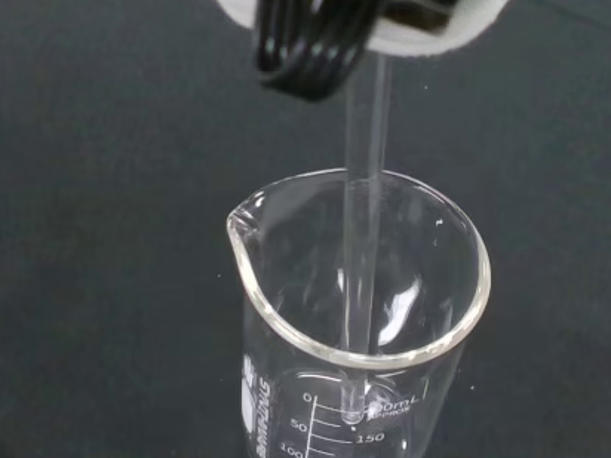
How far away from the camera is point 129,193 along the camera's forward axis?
0.382 m

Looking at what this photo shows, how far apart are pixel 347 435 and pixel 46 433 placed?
0.376ft

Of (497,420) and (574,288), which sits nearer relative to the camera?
(497,420)

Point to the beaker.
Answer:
[359,372]

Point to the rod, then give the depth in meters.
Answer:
(362, 252), 0.280 meters

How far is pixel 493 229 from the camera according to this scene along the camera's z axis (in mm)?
382

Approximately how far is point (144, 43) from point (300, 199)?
0.708 feet

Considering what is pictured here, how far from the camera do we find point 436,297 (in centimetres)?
26.4

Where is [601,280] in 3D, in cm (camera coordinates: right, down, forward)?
(11.7, 2.1, 36.7)

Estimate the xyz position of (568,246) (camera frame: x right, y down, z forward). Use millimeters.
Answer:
(107, 7, 378)

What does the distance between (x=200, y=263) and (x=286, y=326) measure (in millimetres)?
137

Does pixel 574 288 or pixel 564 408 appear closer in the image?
pixel 564 408

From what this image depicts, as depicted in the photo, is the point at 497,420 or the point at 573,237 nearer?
the point at 497,420

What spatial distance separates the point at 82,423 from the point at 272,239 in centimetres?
10.5

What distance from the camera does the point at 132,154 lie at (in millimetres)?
398

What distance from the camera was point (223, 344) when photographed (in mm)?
335

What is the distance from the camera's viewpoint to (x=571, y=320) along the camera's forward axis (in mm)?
353

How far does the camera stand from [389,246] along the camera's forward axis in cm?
27.5

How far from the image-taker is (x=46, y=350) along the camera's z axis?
1.080 ft
